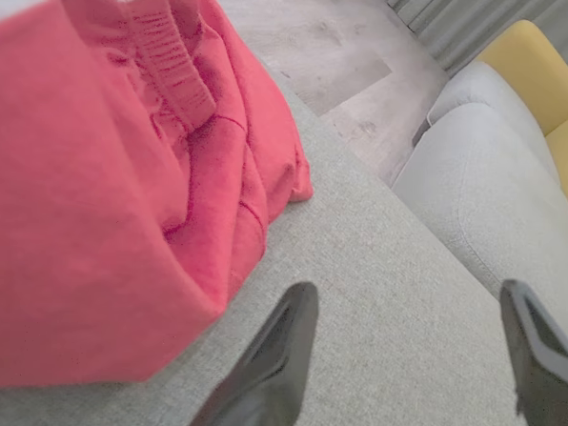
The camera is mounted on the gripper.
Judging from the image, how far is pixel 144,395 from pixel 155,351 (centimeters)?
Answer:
My estimate is 3.5 cm.
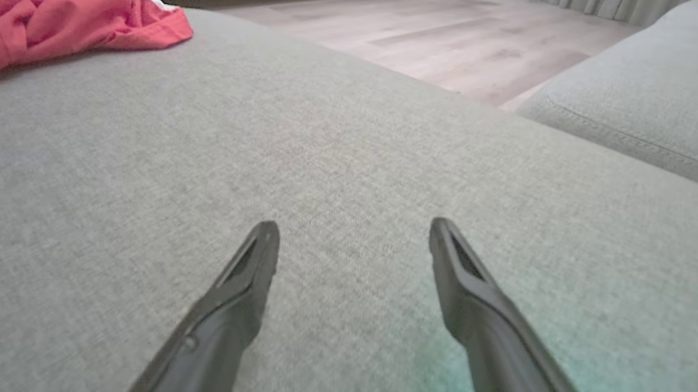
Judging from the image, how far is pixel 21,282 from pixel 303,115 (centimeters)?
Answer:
My estimate is 14.1 cm.
